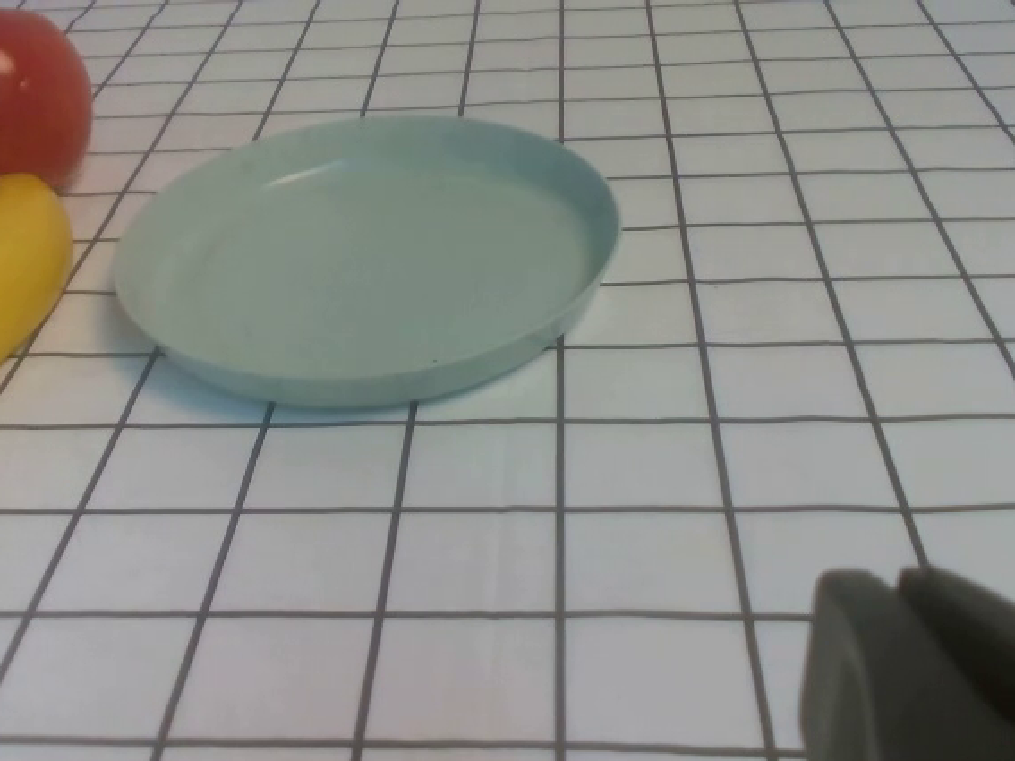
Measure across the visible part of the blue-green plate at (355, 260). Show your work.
True size ~ 18.1 cm
Opposite edges: (117, 287), (616, 237)
Size in pixels = sqrt((616 - 117)**2 + (287 - 237)**2) = 501 px
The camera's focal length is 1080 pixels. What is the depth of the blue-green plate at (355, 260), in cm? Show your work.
Distance = focal length * true size / size in pixels = 1080 * 18.1 / 501 = 39.0 cm
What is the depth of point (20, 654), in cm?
28.5
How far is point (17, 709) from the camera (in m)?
0.272
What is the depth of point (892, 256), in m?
0.406
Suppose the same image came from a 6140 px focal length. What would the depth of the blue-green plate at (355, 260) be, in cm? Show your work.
Distance = focal length * true size / size in pixels = 6140 * 18.1 / 501 = 221.8 cm
